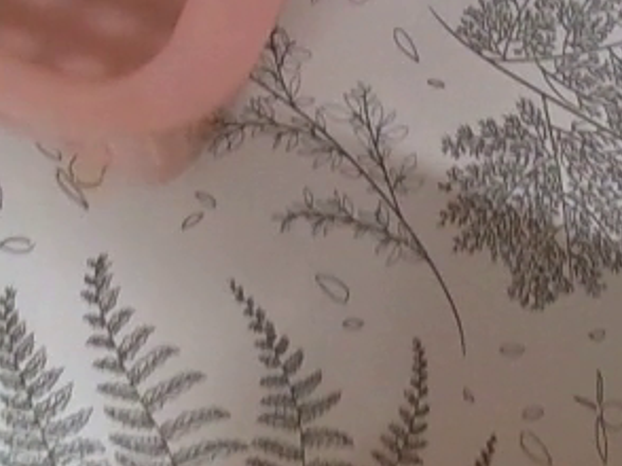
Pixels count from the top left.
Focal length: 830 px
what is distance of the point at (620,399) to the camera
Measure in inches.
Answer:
7 in
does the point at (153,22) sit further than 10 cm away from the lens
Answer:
Yes
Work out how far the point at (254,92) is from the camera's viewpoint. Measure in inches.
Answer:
8 in
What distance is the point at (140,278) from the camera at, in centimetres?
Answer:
18 cm
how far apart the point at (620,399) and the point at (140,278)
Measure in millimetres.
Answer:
114 mm
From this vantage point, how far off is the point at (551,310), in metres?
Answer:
0.19 m
